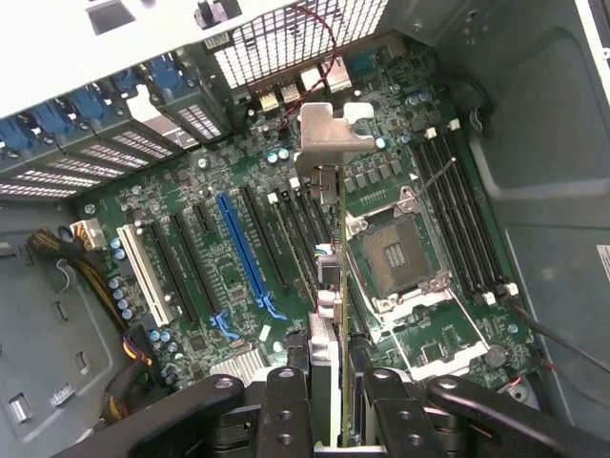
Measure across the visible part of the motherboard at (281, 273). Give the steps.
True span ≈ 30.7 cm
Edge pixels: (142, 325), (485, 198)
Apparent span = √((485 - 142)² + (325 - 198)²) = 366 px
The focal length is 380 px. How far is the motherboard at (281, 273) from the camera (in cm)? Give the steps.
Distance = focal length × true span / apparent span = 380 × 30.7 / 366 = 31.9 cm
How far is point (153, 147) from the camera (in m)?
0.262
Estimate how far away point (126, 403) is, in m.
0.251
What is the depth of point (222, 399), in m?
0.096
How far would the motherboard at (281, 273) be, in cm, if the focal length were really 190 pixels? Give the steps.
Distance = focal length × true span / apparent span = 190 × 30.7 / 366 = 15.9 cm
